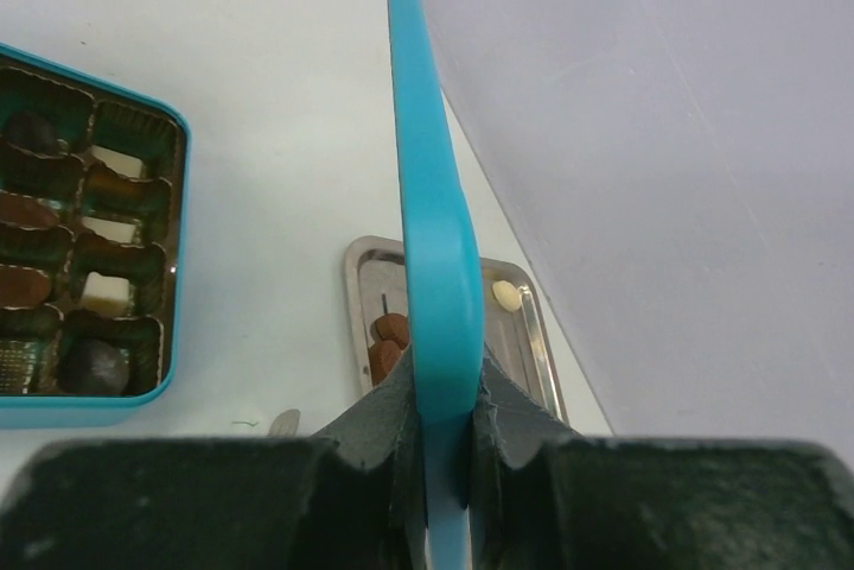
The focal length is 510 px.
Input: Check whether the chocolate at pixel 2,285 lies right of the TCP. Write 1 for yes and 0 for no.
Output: 0
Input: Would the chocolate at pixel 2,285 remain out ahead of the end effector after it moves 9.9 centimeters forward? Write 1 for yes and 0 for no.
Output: 0
